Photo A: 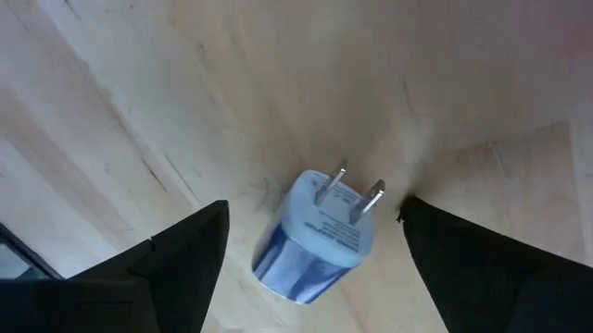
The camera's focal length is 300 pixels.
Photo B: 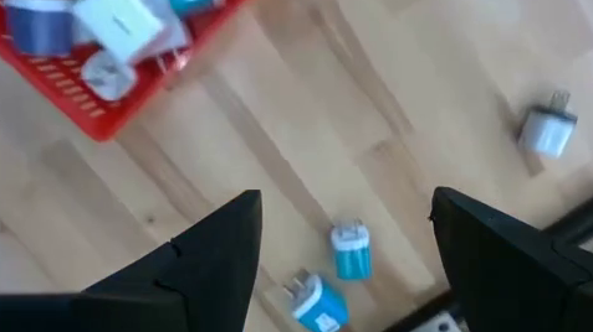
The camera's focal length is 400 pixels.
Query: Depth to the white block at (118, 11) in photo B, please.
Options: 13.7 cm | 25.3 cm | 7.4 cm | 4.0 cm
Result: 25.3 cm
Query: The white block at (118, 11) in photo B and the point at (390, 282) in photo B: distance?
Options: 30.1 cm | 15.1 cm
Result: 30.1 cm
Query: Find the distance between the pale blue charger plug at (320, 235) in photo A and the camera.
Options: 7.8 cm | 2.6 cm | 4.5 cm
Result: 7.8 cm
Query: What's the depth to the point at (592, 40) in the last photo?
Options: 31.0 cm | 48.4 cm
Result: 31.0 cm
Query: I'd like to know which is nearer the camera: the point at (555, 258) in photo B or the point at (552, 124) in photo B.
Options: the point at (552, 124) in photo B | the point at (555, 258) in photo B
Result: the point at (555, 258) in photo B
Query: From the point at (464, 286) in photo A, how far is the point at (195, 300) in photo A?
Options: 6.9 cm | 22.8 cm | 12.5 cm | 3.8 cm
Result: 6.9 cm
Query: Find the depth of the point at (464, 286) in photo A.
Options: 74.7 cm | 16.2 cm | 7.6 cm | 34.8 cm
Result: 7.6 cm
